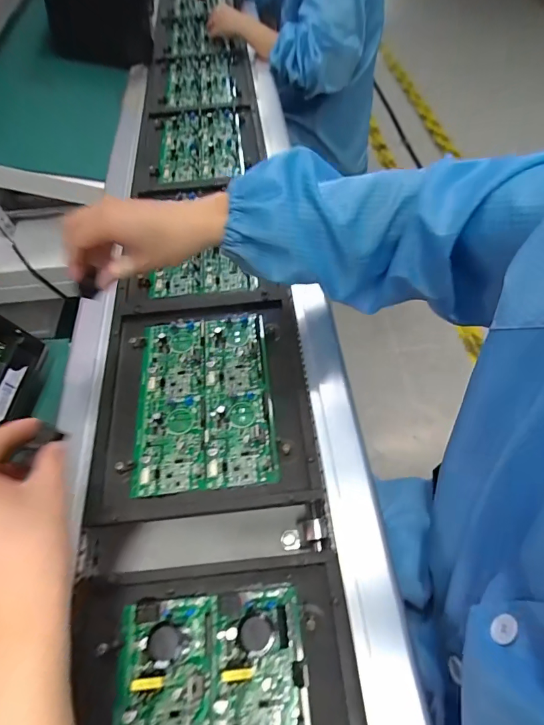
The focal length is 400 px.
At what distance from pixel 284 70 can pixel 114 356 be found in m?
0.773

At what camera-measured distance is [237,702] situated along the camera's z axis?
314 mm

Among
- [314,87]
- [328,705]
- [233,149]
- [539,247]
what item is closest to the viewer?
[539,247]

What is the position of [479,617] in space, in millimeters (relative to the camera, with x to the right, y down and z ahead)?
(158, 194, 304)

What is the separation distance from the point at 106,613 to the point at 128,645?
33mm

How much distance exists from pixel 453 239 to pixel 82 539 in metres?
0.442

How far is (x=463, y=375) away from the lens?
1.325 m

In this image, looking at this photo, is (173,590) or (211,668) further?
(173,590)

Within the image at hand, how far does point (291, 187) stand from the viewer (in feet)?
1.182

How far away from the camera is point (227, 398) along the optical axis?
1.511 ft

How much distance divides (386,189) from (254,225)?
0.448 feet

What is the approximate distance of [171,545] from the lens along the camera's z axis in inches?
18.67

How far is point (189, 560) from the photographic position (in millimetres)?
468

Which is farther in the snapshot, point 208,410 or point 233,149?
point 233,149

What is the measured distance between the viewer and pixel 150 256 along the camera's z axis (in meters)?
0.386

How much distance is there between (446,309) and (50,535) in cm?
41.5

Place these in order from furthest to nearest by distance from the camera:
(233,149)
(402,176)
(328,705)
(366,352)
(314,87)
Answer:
(366,352)
(314,87)
(233,149)
(402,176)
(328,705)

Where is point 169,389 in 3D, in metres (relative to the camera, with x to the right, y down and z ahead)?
(-0.120, 0.032, 0.470)

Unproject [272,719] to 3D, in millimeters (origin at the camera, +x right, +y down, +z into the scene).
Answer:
(0, 274, 308)

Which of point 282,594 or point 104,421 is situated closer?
point 282,594

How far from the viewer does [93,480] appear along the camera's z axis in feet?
1.352

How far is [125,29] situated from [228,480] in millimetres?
1094

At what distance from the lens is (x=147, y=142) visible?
2.424ft
